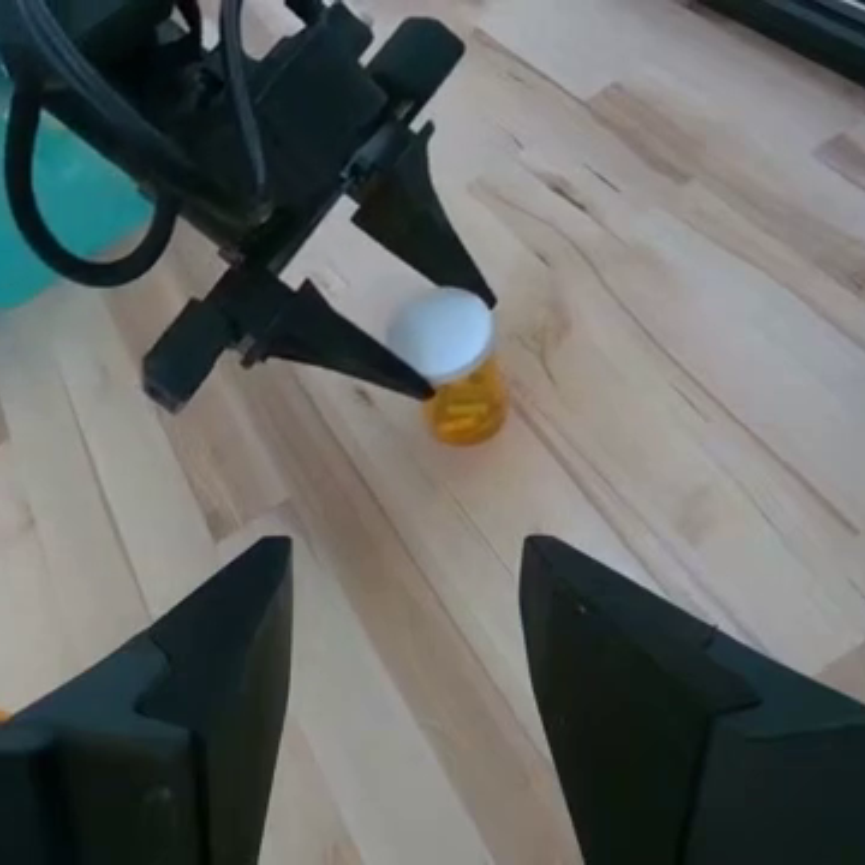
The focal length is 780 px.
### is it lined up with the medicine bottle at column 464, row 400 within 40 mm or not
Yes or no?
no

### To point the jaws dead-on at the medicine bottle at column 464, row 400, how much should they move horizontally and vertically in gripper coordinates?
right by 49 mm and down by 47 mm

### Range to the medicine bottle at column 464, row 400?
342 mm

